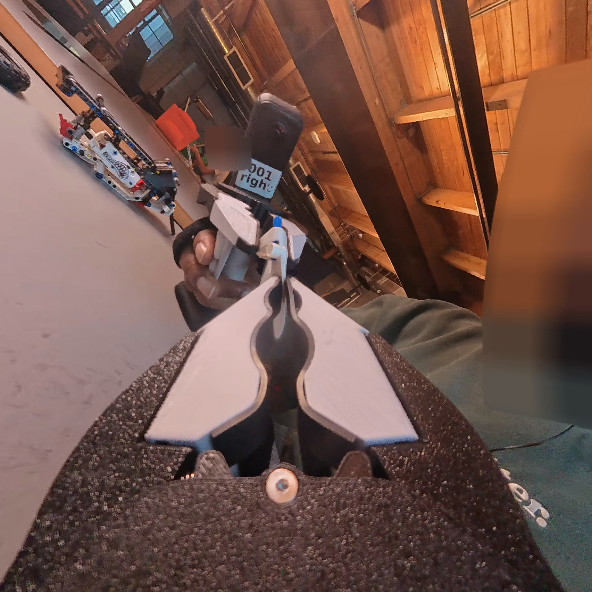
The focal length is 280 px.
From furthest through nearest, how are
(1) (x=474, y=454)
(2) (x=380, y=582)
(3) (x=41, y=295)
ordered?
(3) (x=41, y=295) → (1) (x=474, y=454) → (2) (x=380, y=582)

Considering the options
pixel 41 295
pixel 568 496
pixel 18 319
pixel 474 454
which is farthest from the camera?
pixel 568 496

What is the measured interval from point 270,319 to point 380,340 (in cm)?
4.0

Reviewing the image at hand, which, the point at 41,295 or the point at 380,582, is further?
the point at 41,295

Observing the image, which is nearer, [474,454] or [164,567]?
[164,567]

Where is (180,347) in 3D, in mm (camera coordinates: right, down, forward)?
(-37, 17, 88)

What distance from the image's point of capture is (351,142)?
14.047ft

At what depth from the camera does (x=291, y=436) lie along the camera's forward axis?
32.3 centimetres

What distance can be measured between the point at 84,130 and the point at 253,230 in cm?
37.1

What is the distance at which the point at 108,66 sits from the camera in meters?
3.848

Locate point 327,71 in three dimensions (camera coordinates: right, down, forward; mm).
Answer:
(399, -2883, 3788)

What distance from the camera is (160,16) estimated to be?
187.34 inches

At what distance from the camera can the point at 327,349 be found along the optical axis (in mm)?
90

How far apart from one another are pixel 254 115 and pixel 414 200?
4.836 metres

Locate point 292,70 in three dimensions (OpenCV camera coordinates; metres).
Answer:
(-0.076, -3.762, 4.906)

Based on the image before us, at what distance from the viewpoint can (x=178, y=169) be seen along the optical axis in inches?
44.91

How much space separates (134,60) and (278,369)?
3.396 metres

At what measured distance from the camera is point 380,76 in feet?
12.054

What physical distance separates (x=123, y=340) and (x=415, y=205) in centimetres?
498.4

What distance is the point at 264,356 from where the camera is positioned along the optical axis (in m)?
0.106

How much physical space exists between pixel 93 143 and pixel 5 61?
0.343 feet

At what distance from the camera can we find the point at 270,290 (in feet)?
0.396

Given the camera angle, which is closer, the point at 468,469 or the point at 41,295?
the point at 468,469
